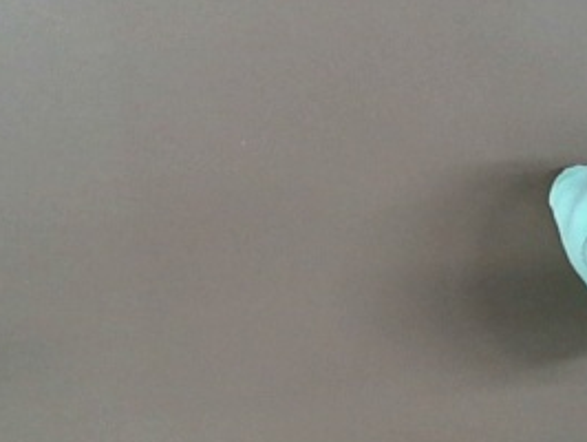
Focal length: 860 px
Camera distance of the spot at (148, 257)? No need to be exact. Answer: approx. 52 centimetres
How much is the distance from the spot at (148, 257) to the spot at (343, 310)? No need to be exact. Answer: approx. 12 centimetres
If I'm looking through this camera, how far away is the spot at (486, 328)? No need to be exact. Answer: approx. 53 centimetres
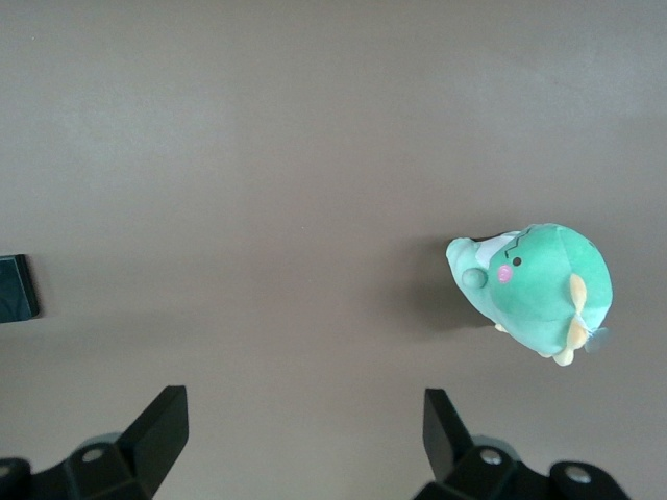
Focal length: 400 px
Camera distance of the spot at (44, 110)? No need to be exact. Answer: approx. 47 centimetres
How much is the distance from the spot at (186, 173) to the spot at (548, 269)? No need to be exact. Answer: approx. 41 centimetres
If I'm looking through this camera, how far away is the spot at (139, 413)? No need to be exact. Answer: approx. 56 centimetres
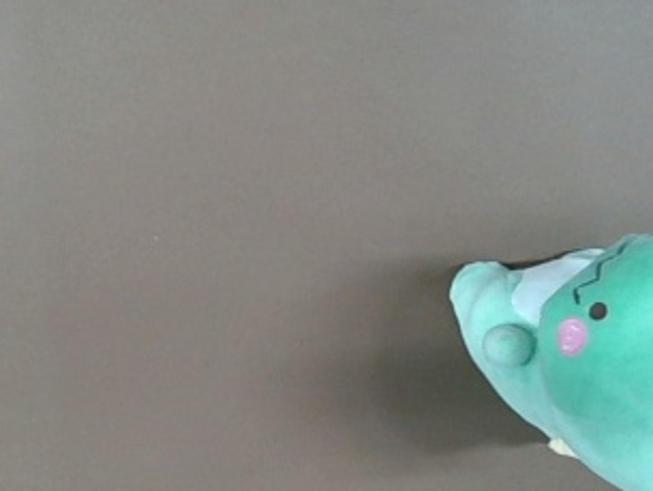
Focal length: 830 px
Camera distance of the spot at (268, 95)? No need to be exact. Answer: approx. 50 centimetres
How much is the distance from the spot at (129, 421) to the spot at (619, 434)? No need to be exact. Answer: approx. 29 centimetres
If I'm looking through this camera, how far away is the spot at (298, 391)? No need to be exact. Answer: approx. 53 centimetres
